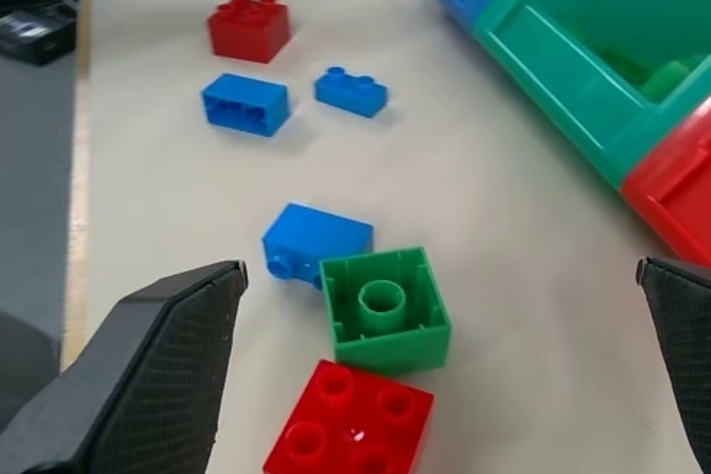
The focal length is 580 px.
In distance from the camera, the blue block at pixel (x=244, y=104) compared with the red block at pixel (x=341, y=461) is farther.
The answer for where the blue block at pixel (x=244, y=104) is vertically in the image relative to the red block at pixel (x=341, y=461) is up.
